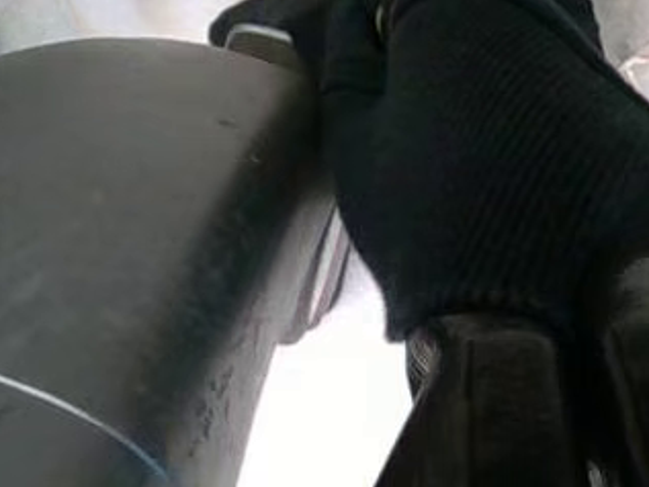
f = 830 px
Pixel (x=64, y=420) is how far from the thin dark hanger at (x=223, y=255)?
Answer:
This photo doesn't show any thin dark hanger.
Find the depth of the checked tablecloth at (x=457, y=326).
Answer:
I don't see any checked tablecloth in this image.
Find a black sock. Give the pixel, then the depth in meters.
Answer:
(x=490, y=136), 0.092 metres
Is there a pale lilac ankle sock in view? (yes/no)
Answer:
no
